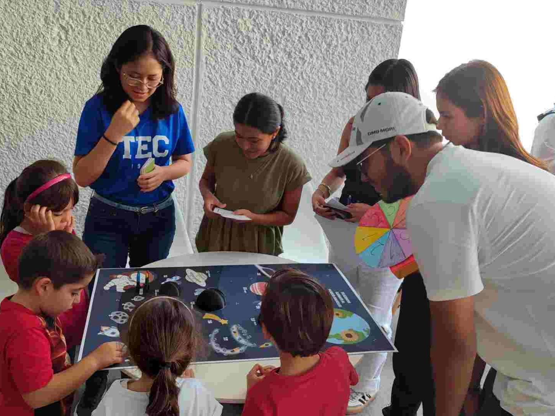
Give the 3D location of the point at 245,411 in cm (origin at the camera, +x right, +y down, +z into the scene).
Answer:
(-8, 49, 128)

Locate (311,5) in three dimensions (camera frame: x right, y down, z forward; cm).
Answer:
(21, -124, 327)

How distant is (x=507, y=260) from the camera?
3.72 ft

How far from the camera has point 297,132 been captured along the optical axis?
11.5ft

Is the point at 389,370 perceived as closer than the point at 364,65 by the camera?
Yes

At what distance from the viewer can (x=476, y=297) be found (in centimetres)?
125

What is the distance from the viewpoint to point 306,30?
331 cm

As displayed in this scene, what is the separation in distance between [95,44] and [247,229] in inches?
57.4

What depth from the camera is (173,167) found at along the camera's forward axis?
7.30ft

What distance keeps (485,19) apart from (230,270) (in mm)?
2885

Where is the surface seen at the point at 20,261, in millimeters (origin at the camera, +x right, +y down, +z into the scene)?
(-697, 144, 1431)

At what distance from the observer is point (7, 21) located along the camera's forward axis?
9.10 feet

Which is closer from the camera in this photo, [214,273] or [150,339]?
[150,339]

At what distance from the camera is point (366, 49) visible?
3.45m

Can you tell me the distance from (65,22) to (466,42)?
8.70 feet

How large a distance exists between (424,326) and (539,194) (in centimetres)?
77

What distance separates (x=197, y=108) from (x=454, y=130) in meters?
1.96

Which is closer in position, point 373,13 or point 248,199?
point 248,199

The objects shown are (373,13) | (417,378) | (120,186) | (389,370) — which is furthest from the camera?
(373,13)

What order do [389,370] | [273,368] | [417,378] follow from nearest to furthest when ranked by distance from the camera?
[273,368] < [417,378] < [389,370]

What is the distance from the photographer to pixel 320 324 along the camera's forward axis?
1.30 meters

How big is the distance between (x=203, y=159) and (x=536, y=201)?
8.23ft

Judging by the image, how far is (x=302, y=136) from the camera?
3.54 metres
